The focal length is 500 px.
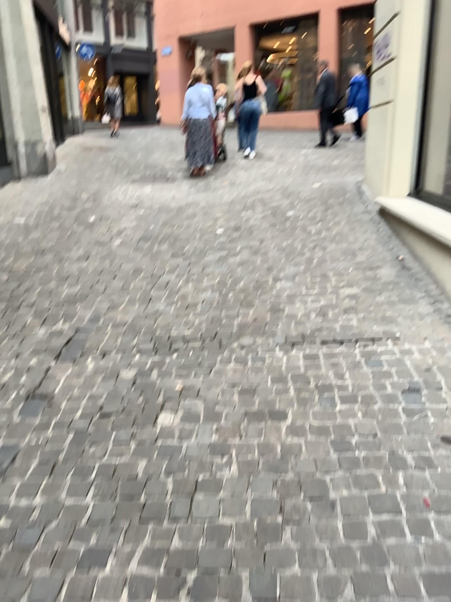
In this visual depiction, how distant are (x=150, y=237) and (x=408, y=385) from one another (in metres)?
3.02

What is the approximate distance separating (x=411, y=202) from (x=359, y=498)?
9.96ft

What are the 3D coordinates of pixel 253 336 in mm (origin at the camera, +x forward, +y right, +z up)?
(2969, 172, -247)

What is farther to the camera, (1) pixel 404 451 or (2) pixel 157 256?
(2) pixel 157 256

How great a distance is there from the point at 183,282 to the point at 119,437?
6.09ft

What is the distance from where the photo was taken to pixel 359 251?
4223 mm

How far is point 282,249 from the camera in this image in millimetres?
4438

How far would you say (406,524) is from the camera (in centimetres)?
165

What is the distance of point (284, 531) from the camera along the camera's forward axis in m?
1.64

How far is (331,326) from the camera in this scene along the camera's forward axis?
302cm

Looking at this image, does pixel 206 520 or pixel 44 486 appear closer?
pixel 206 520

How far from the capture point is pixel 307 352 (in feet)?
9.02

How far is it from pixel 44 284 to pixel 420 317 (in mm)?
2767

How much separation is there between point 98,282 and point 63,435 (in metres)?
1.90

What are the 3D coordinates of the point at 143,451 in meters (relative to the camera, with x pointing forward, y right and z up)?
(2.07, -0.33, -0.65)

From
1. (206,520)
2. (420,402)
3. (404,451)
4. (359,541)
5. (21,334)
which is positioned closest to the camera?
(359,541)

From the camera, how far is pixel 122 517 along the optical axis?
1.75 meters

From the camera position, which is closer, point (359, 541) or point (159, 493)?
point (359, 541)

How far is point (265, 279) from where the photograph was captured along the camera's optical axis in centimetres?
381

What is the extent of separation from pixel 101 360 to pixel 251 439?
1130mm

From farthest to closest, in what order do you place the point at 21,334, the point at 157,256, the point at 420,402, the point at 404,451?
the point at 157,256
the point at 21,334
the point at 420,402
the point at 404,451

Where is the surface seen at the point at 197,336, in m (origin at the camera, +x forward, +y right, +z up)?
(3.03, -0.16, -0.25)

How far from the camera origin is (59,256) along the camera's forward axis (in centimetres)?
440
